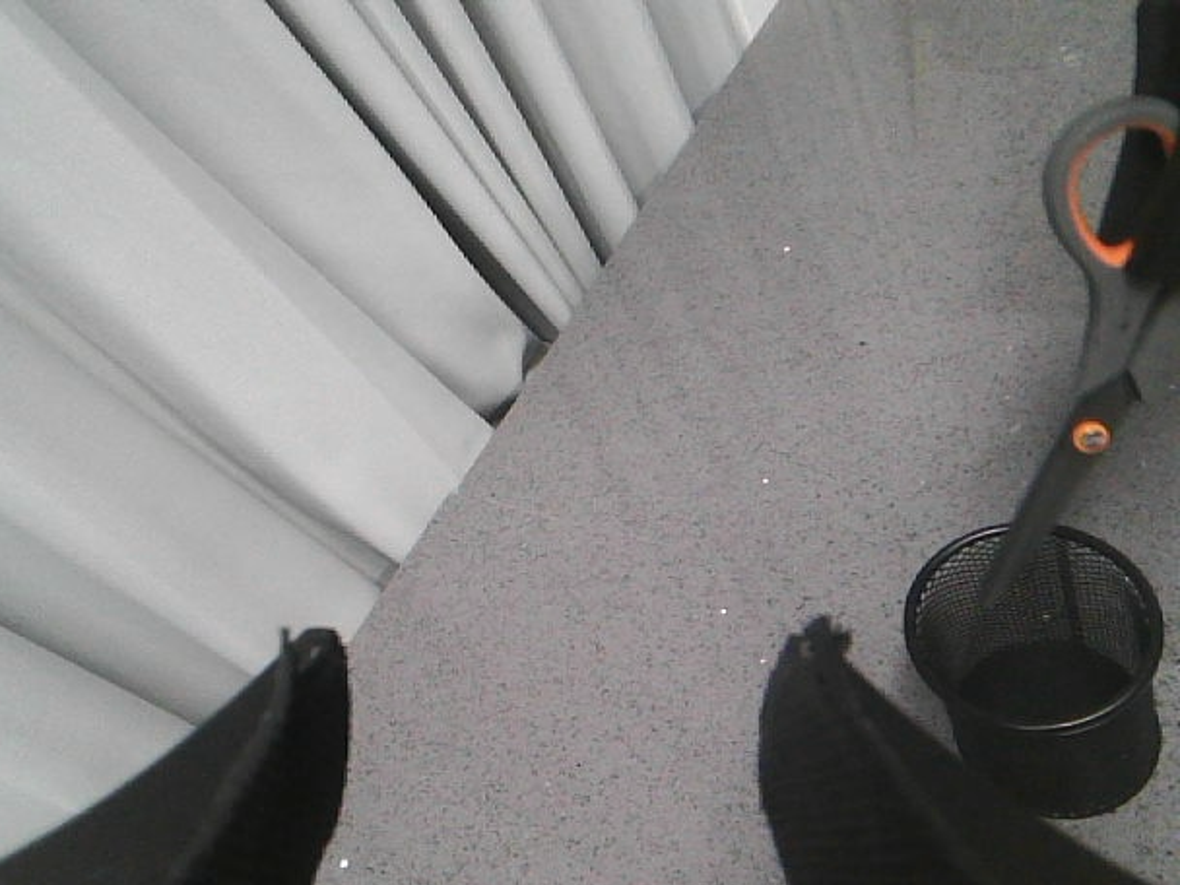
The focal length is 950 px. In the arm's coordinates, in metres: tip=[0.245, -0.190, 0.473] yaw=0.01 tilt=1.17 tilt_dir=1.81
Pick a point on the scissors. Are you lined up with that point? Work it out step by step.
Scissors: at (1130, 276)
Where the gripper would land if it went straight down: below the picture
Gap right in the picture ≈ 0.122 m
Gap up in the picture ≈ 0.181 m
Picture right, in the arm's axes = (cos(yaw), sin(yaw)) = (cos(0.01), sin(0.01)) = (1.000, 0.010)
Picture up, in the arm's axes = (-sin(yaw), cos(yaw)) = (-0.010, 1.000)
Move = gap right * picture right + gap up * picture up = 0.122 * (1.000, 0.010) + 0.181 * (-0.010, 1.000) = (0.120, 0.182) m
Goal = tip + move = (0.245, -0.190) + (0.120, 0.182) = (0.365, -0.008) m
Distance to move = sqrt(0.120^2 + 0.182^2) = 0.218 m
Lined up (within 0.02 m)? 0.218 >= 0.02, so no
